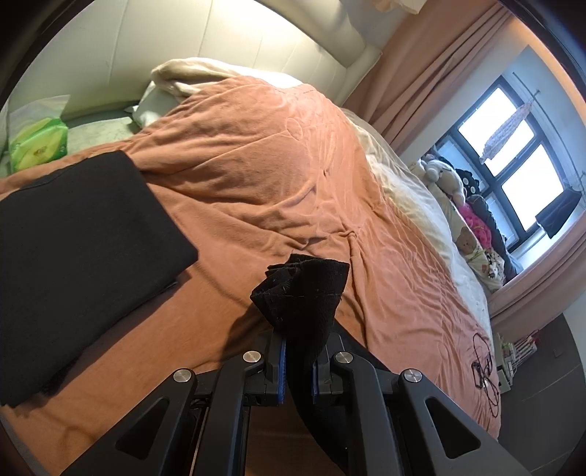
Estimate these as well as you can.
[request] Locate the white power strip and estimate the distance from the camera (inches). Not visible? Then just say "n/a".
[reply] n/a
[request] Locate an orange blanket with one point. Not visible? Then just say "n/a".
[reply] 256,176
